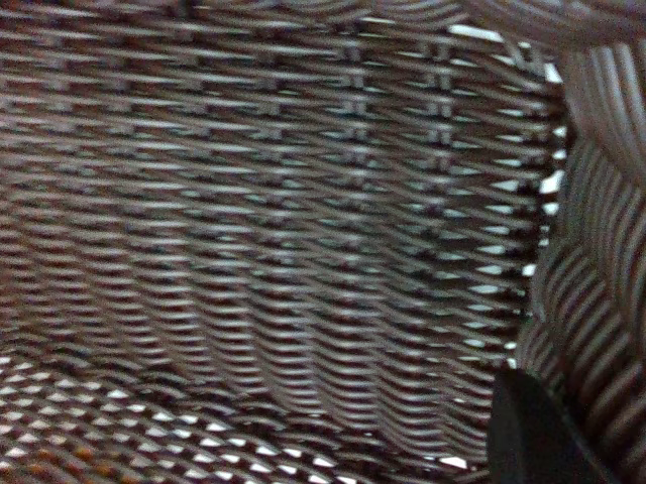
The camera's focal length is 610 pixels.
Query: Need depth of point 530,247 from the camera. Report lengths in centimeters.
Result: 17.4 cm.
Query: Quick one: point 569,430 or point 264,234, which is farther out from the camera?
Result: Point 264,234, it's more distant.
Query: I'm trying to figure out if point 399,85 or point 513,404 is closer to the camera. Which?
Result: The closer one is point 513,404.
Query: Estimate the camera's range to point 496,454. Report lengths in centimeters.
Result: The camera is 11.9 cm from point 496,454.
